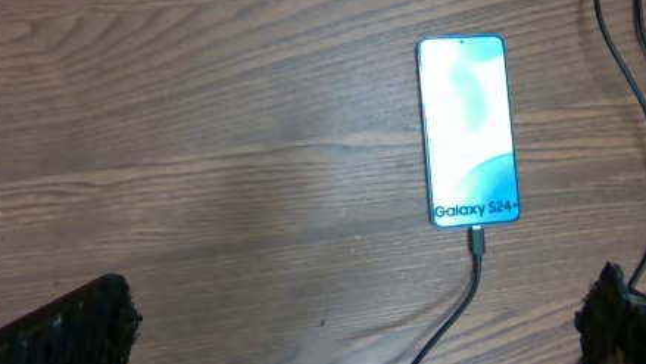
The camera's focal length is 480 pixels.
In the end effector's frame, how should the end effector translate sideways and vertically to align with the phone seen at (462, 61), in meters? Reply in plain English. Move the gripper 0.080 m right and 0.050 m down.
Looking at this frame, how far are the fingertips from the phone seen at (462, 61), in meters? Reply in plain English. The gap is 0.331 m.
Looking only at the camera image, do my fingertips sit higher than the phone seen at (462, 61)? No.
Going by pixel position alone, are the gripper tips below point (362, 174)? Yes.
